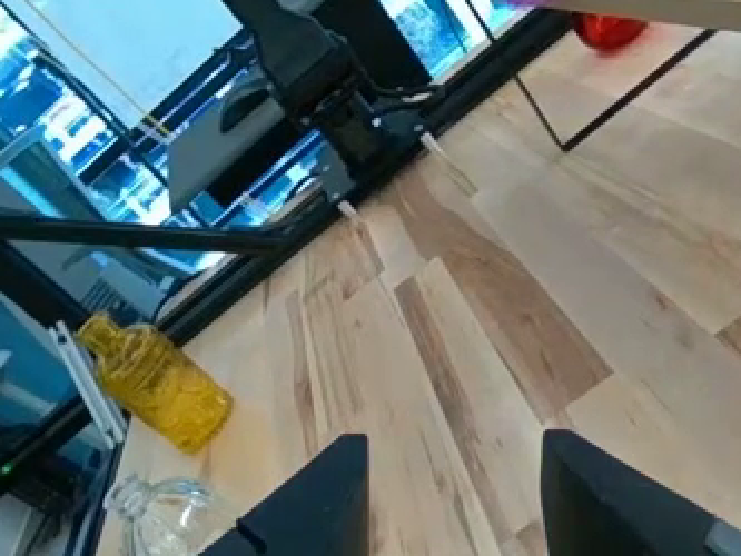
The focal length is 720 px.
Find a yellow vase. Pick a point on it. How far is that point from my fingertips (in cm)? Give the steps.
Where the fingertips would meet: pixel (459, 463), depth ≈ 10.9 cm
Yellow vase: pixel (154, 381), depth ≈ 56.8 cm
Ahead = object depth − fingertip depth = 56.8 − 10.9 = 45.9 cm
Right of the fingertips ≈ -19.5 cm
Down from the fingertips ≈ 1.4 cm
Distance = √(ahead² + right² + down²) = √(45.9² + (-19.5)² + 1.4²) = 49.9 cm
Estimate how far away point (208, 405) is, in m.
0.588
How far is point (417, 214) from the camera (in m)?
0.639
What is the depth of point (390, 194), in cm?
71.7
